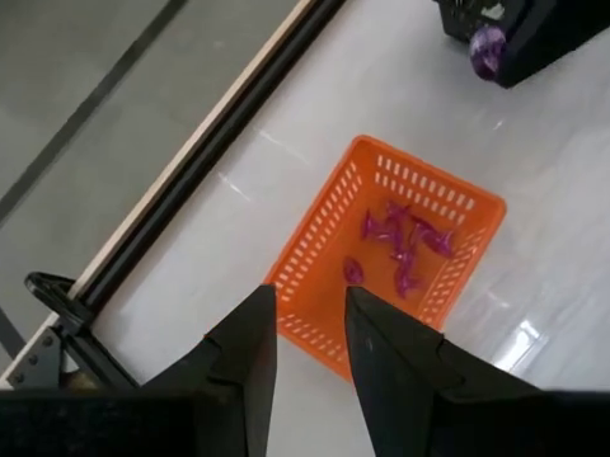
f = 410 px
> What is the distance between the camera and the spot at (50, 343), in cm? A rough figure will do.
35 cm
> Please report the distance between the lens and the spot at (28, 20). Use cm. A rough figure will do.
176 cm
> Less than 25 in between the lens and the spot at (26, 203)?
no
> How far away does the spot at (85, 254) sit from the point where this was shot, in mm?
1381 mm
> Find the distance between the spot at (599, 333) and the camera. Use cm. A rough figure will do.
30 cm
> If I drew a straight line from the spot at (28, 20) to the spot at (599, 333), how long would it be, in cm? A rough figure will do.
229 cm
